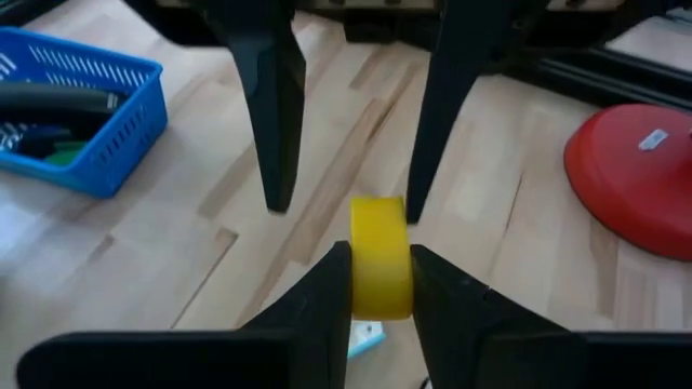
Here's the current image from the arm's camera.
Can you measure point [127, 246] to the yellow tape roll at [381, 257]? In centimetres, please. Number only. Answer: 23.5
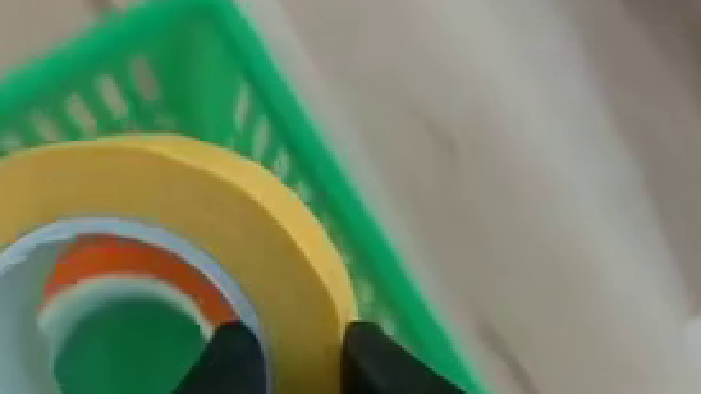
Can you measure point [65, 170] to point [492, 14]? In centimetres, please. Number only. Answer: 13.1
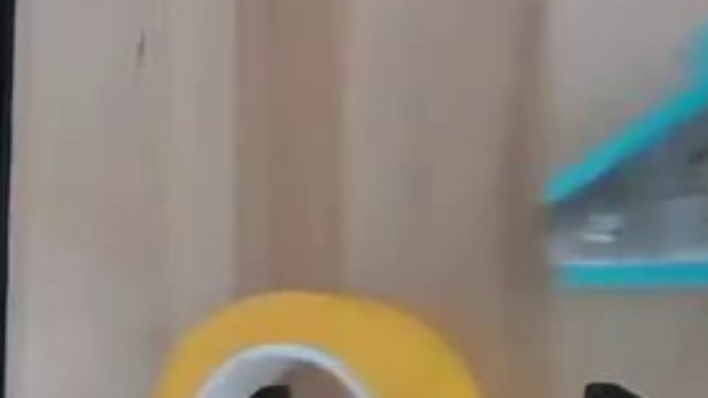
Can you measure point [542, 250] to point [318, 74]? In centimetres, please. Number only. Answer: 6.0
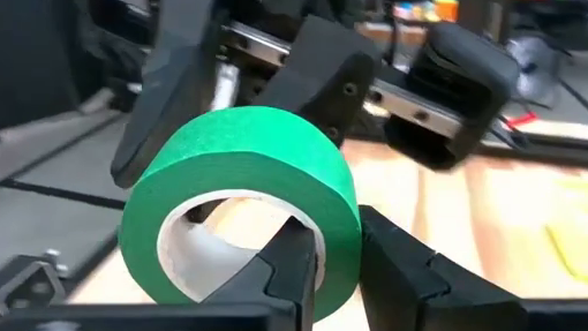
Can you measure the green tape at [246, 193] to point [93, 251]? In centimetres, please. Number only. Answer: 36.7
